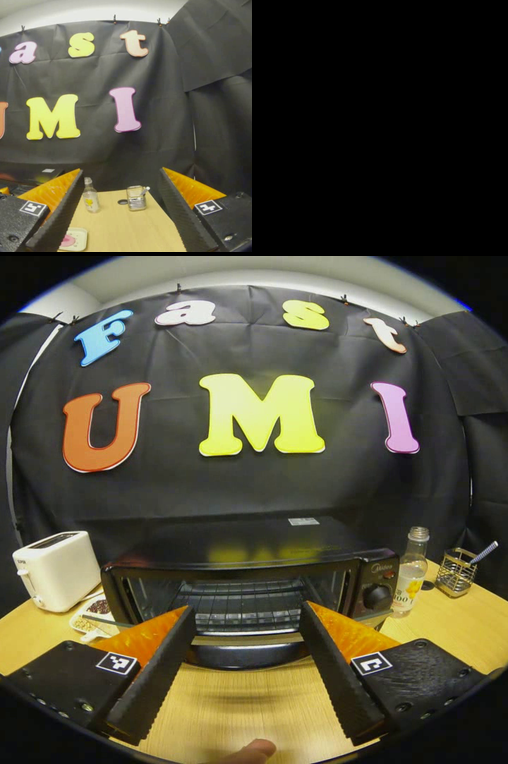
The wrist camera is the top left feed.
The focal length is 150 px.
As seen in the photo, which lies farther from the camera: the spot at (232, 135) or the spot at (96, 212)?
the spot at (232, 135)
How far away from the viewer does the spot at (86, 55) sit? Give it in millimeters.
roughly 922mm
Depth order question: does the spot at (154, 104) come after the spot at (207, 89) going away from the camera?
yes
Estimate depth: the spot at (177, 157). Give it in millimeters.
roughly 944mm
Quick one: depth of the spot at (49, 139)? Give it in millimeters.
roughly 830mm
